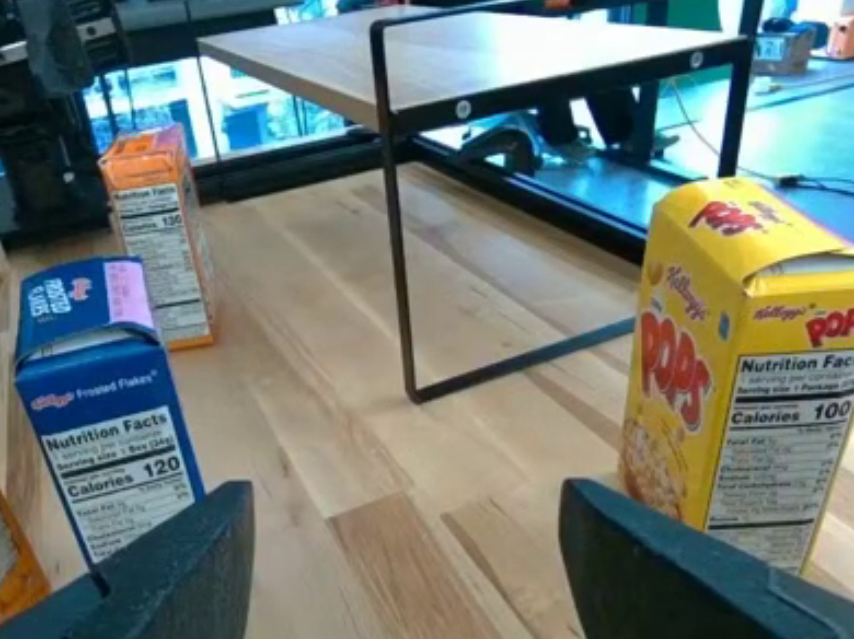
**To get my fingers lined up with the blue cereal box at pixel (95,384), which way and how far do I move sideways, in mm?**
Left 82 mm

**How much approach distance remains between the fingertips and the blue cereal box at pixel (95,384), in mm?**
89 mm

